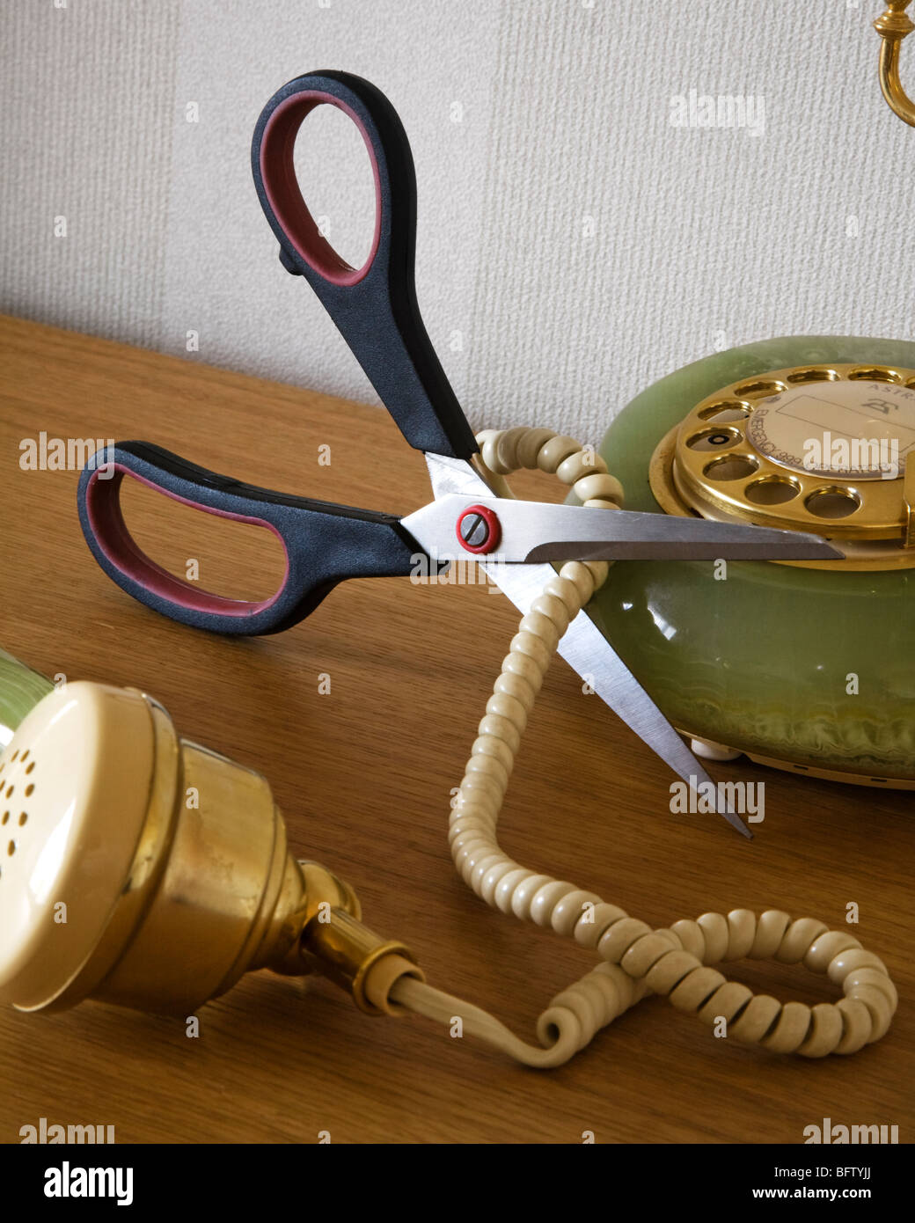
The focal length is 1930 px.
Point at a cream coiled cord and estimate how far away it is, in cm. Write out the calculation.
Location: (597, 918)
Edges: (479, 438), (739, 1040)
Span in the image = sqrt((739 - 479)^2 + (1040 - 438)^2) = 656 px
Real span: about 14.0 cm
Distance from the camera = focal length * real span / span in the image = 1930 * 14.0 / 656 = 41.2 cm
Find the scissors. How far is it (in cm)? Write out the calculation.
Location: (420, 426)
Edges: (256, 132), (745, 830)
Span in the image = sqrt((745 - 256)^2 + (830 - 132)^2) = 852 px
Real span: about 21.3 cm
Distance from the camera = focal length * real span / span in the image = 1930 * 21.3 / 852 = 48.2 cm
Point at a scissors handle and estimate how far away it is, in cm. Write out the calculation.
Location: (383, 270)
Edges: (295, 80), (442, 454)
Span in the image = sqrt((442 - 295)^2 + (454 - 80)^2) = 402 px
Real span: about 10.0 cm
Distance from the camera = focal length * real span / span in the image = 1930 * 10.0 / 402 = 48.0 cm
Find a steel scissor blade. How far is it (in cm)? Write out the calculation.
Location: (608, 533)
Edges: (403, 523), (839, 552)
Span in the image = sqrt((839 - 403)^2 + (552 - 523)^2) = 437 px
Real span: about 10.5 cm
Distance from the camera = focal length * real span / span in the image = 1930 * 10.5 / 437 = 46.4 cm
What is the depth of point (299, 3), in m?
0.66
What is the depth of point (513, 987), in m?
0.42
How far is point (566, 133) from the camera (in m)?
0.65
